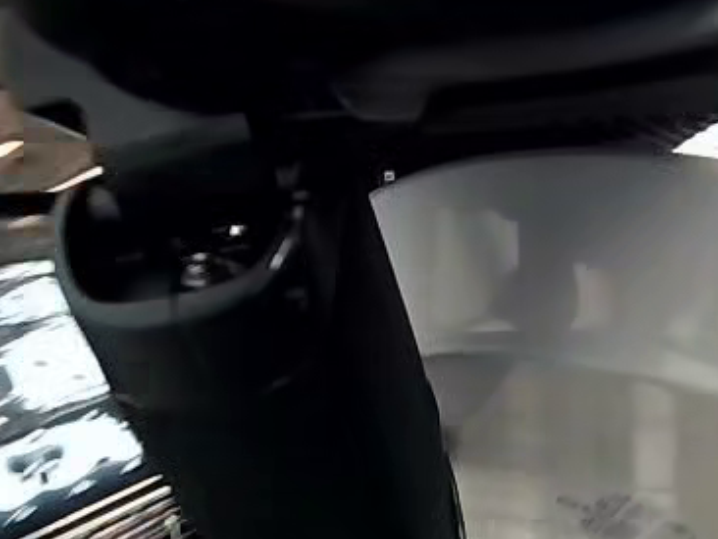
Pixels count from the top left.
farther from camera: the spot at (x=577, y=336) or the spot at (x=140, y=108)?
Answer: spot at (x=577, y=336)
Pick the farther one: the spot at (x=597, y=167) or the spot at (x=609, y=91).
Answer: spot at (x=597, y=167)
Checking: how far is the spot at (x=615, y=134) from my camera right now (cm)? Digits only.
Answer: 8
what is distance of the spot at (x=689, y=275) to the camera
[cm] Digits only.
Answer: 8
